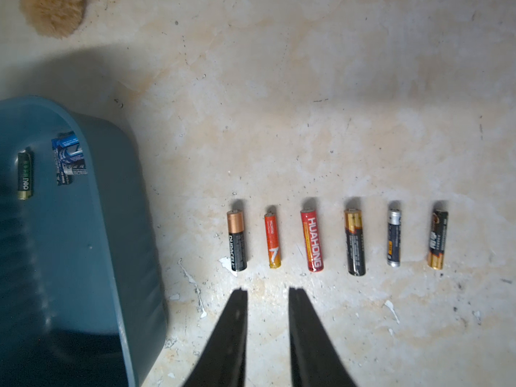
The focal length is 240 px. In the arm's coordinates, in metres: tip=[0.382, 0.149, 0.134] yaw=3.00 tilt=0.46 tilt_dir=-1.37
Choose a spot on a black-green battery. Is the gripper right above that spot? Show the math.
Black-green battery: at (25, 162)
Where the gripper would land: (285, 222)
Gap right in the image: about -0.255 m
Gap up in the image: about 0.048 m
Image right, in the arm's axes = (cos(yaw), sin(yaw)) = (cos(3.00), sin(3.00)) = (-0.990, 0.141)
Image up, in the arm's axes = (-sin(yaw), cos(yaw)) = (-0.141, -0.990)
Move = gap right * image right + gap up * image up = -0.255 * (-0.990, 0.141) + 0.048 * (-0.141, -0.990) = (0.246, -0.083) m
Target = tip + move = (0.382, 0.149) + (0.246, -0.083) = (0.628, 0.066) m
Distance to move = sqrt(0.246^2 + (-0.083)^2) = 0.260 m
Lined up (within 0.02 m)? 0.260 >= 0.02, so no
